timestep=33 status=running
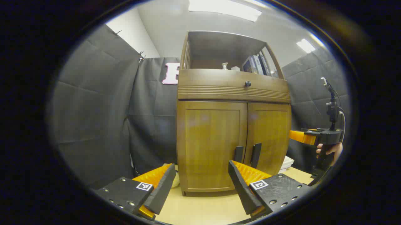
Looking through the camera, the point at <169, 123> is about 774mm away.
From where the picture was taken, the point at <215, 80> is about 354mm away.
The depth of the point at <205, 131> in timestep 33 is 346mm.
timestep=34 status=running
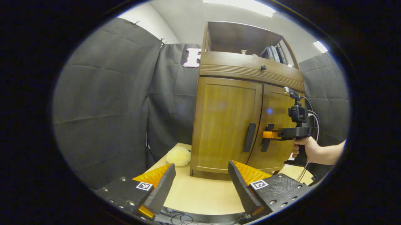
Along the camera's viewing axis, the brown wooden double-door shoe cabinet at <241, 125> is 354mm out.
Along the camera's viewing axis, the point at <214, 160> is 392mm out.
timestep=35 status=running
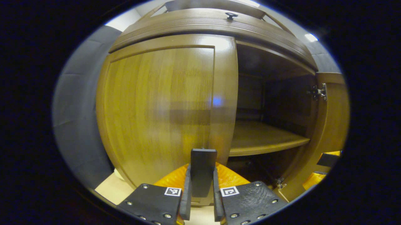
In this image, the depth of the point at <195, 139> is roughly 144mm.
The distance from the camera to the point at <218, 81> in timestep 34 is 349mm.
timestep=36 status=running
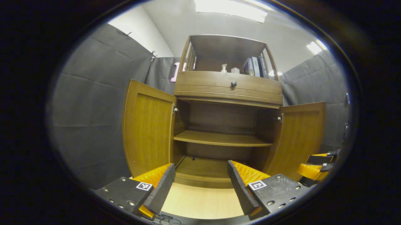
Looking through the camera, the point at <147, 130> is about 293mm away.
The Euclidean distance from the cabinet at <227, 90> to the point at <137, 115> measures 336mm.
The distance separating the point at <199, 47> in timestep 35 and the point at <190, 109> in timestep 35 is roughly 110mm.
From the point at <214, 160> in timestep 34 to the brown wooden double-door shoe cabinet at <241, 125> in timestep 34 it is 206mm.
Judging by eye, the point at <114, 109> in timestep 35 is 137mm from the camera.
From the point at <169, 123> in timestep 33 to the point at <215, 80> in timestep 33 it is 567mm.
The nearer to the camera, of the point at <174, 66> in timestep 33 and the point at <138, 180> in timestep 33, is the point at <138, 180> in timestep 33.
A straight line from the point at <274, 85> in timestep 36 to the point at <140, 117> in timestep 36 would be 571mm long.
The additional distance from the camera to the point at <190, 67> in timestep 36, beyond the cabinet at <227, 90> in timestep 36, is 237mm.
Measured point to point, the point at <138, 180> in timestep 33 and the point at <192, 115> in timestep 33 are 287mm apart.
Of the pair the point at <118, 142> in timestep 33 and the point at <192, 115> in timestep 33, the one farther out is the point at <118, 142> in timestep 33.
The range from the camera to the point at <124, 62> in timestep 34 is 485mm.
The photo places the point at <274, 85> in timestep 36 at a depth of 366mm.
